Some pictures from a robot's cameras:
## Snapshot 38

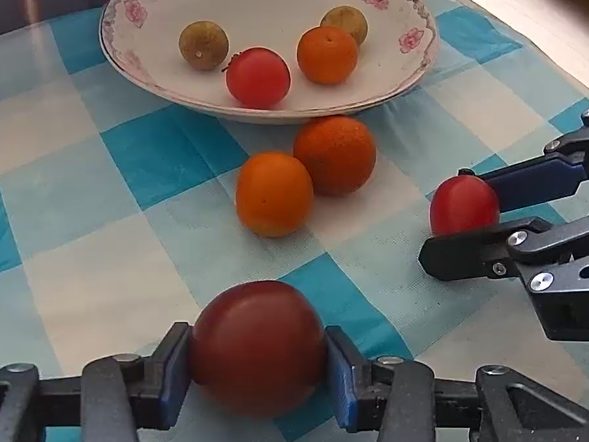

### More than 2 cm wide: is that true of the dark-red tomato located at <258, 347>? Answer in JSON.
{"answer": true}

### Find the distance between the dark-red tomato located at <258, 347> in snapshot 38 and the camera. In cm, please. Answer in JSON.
{"answer_cm": 12.2}

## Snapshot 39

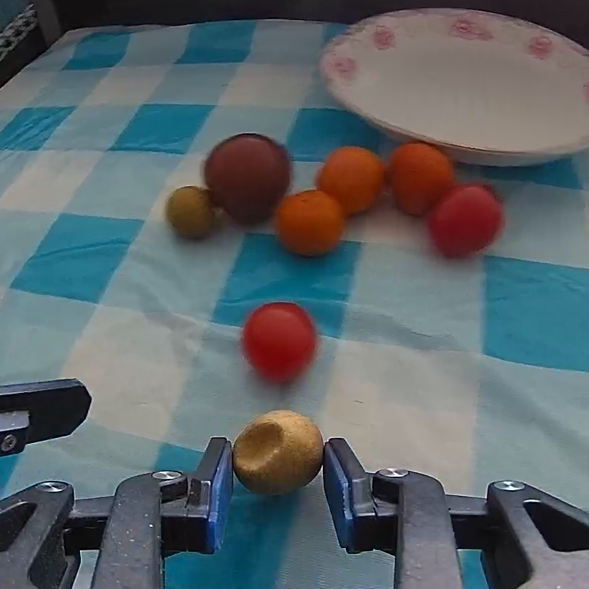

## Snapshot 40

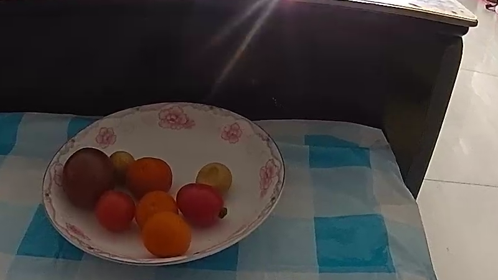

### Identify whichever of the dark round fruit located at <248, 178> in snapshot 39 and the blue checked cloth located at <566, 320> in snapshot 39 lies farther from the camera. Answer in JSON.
{"answer": "dark round fruit"}

